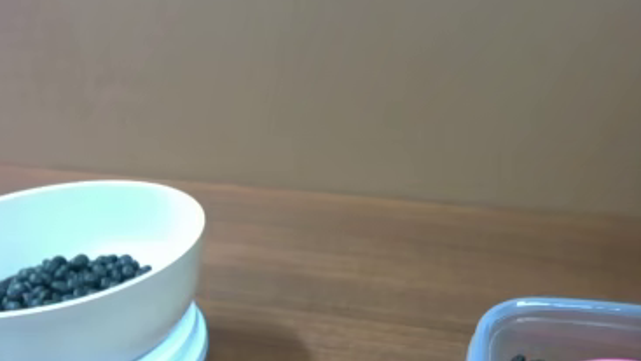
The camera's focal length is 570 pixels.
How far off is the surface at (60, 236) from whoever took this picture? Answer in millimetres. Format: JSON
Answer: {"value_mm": 427}
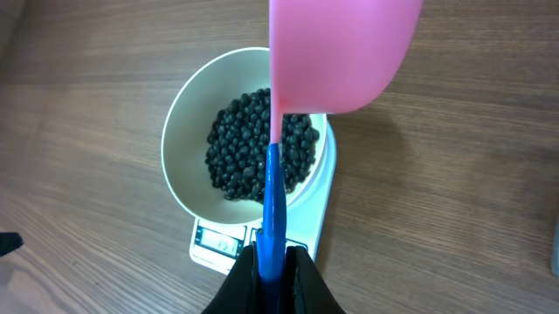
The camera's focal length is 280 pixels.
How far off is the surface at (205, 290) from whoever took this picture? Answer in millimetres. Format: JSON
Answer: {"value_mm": 346}
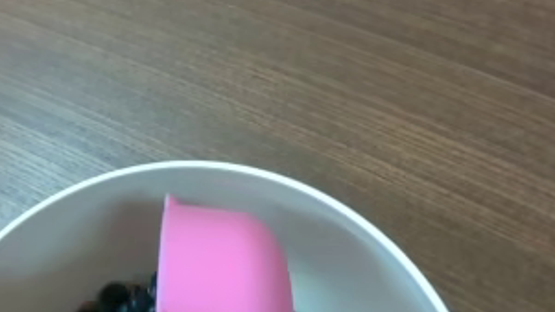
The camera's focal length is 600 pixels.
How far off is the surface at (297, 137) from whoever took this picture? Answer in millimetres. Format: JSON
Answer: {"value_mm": 317}
